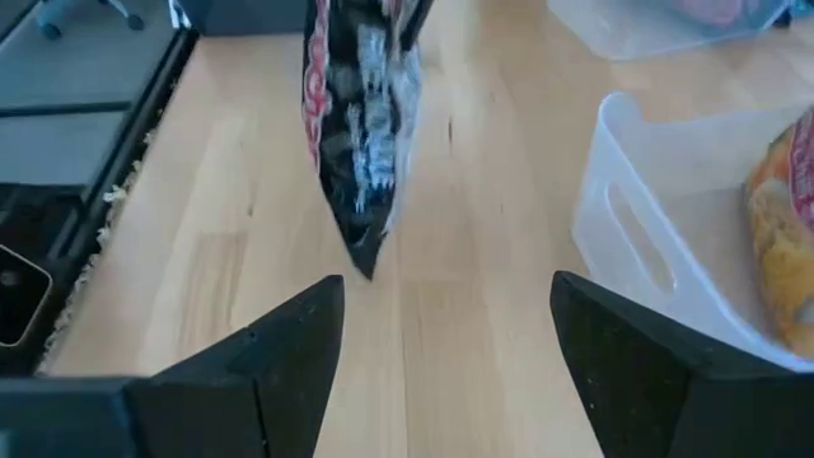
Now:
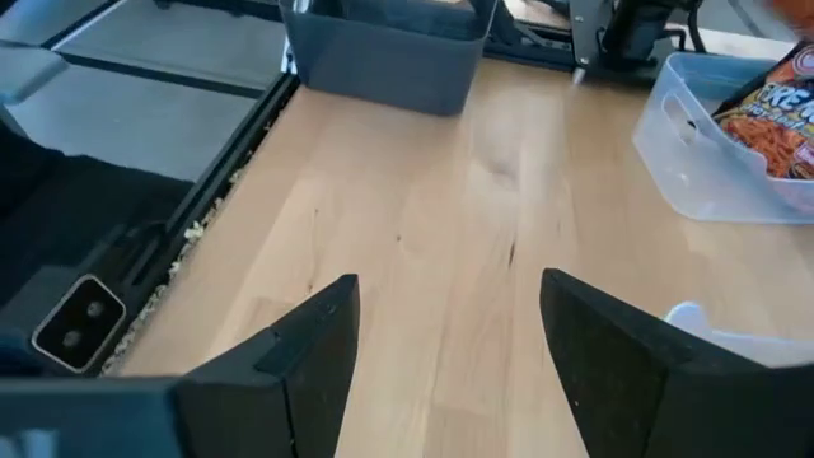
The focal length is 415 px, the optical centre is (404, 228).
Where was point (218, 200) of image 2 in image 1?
[135, 162]
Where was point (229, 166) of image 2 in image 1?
[138, 128]
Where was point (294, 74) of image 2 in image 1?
[188, 27]
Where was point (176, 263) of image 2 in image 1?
[103, 230]
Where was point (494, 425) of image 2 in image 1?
[468, 284]
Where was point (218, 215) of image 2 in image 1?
[137, 177]
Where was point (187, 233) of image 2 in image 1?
[107, 197]
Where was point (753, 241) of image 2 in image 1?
[681, 65]
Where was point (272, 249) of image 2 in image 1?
[204, 190]
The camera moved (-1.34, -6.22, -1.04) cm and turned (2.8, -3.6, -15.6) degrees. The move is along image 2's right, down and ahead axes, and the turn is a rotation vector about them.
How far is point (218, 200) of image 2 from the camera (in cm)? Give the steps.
In image 1: (135, 162)
Lens distortion: small
Corrected for the turn = (135, 162) rotated by (-2.8, 3.6, 15.6) degrees = (196, 121)
Disparity in y = 121 - 200 = -79 px
Pixels from centre = 121 - 228 = -107 px
Depth = (focal length * move down - pixels from centre * move ahead) / disparity = (415 * (-6.22) - (-107) * (-1.04)) / (-79) = (-2581.3 - 111.28) / (-79) = -2692.58 / (-79) = 34.1 cm
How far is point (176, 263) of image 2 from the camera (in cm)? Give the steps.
In image 1: (103, 230)
Lens distortion: small
Corrected for the turn = (103, 230) rotated by (-2.8, 3.6, 15.6) degrees = (149, 175)
Disparity in y = 175 - 263 = -88 px
Pixels from centre = 175 - 228 = -53 px
Depth = (focal length * move down - pixels from centre * move ahead) / disparity = (415 * (-6.22) - (-53) * (-1.04)) / (-88) = (-2581.3 - 55.12) / (-88) = -2636.42 / (-88) = 30.0 cm
